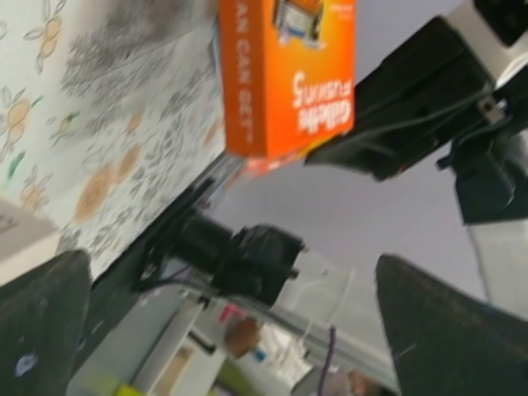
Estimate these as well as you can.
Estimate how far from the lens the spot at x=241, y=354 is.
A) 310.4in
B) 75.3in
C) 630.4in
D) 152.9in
B

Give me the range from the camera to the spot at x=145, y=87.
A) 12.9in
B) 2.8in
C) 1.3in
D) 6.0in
A

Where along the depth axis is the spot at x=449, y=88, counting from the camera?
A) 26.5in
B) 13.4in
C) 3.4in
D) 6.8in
B

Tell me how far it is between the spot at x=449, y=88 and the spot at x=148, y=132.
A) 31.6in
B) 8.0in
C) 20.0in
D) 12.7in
B

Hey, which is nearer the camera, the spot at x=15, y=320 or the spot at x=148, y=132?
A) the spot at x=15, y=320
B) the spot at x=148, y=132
A

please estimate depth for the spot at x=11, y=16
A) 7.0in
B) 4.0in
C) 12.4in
A

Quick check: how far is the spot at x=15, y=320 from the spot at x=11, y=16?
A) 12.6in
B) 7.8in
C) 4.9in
C

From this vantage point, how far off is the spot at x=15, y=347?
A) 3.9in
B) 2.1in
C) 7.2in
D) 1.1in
A

